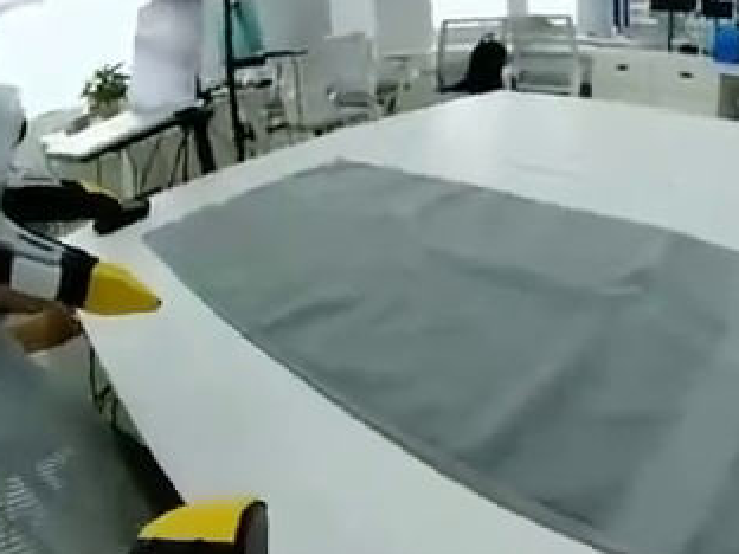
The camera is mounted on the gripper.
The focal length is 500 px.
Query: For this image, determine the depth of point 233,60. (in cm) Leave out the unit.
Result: 193.8
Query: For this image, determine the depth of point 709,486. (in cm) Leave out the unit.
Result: 18.7
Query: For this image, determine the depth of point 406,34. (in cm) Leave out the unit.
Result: 450.9
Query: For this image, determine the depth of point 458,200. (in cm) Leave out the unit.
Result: 56.5
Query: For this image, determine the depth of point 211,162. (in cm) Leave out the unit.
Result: 110.1
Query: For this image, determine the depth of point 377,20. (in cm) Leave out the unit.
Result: 427.0
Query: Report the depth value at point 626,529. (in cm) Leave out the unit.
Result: 18.3
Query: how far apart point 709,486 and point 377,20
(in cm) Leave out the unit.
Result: 478.6
